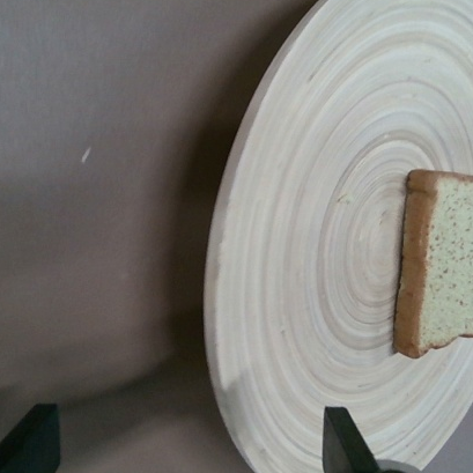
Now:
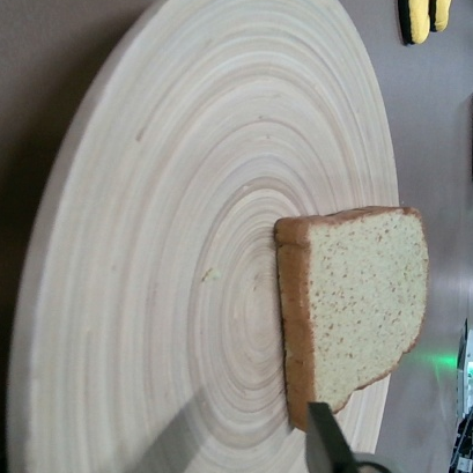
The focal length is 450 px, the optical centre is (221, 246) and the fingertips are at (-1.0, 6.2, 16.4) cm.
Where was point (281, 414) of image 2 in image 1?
[386, 336]
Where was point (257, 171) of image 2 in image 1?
[399, 124]
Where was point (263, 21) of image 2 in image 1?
out of view
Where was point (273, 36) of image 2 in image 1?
[431, 8]
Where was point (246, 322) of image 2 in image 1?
[369, 247]
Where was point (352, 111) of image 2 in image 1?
out of view
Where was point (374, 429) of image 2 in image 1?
out of view
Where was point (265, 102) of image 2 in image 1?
[415, 65]
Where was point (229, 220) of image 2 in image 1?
[368, 159]
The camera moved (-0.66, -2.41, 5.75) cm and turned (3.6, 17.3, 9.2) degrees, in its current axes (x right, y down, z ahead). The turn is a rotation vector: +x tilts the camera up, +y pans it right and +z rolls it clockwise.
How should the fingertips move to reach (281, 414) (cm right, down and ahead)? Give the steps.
Same point in image 1: (386, 336)
Lens distortion: small
Corrected for the turn = (386, 336) rotated by (-3.6, -17.3, -9.2) degrees = (258, 343)
Parallax in y = 343 - 414 = -71 px
Pixels from centre = 343 - 246 = 97 px
Depth = (focal length * move down - pixels from centre * move ahead) / parallax = (450 * (-2.41) - 97 * 5.75) / (-71) = (-1084.5 - 557.75) / (-71) = -1642.25 / (-71) = 23.1 cm
Right of the camera = (x - centre x) * depth / focal length = (281 - 221) * 23.1 / 450 = 3.1 cm
Down from the camera = (y - centre y) * depth / focal length = (414 - 246) * 23.1 / 450 = 8.6 cm
Offset = (right, down, depth) - fingertips = (3.1, 8.6, 23.1) - (-1.0, 6.2, 16.4) = (4.1, 2.4, 6.7) cm
Would closing now pinch that exact spot? no
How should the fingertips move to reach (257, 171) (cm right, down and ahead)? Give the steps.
Same point in image 1: (399, 124)
Lens distortion: small
Corrected for the turn = (399, 124) rotated by (-3.6, -17.3, -9.2) degrees = (236, 146)
Parallax in y = 146 - 171 = -25 px
Pixels from centre = 146 - 246 = -100 px
Depth = (focal length * move down - pixels from centre * move ahead) / parallax = (450 * (-2.41) - (-100) * 5.75) / (-25) = (-1084.5 - (-575)) / (-25) = -509.5 / (-25) = 20.4 cm
Right of the camera = (x - centre x) * depth / focal length = (257 - 221) * 20.4 / 450 = 1.6 cm
Down from the camera = (y - centre y) * depth / focal length = (171 - 246) * 20.4 / 450 = -3.4 cm
Offset = (right, down, depth) - fingertips = (1.6, -3.4, 20.4) - (-1.0, 6.2, 16.4) = (2.6, -9.6, 4.0) cm
Would closing now pinch that exact spot? no
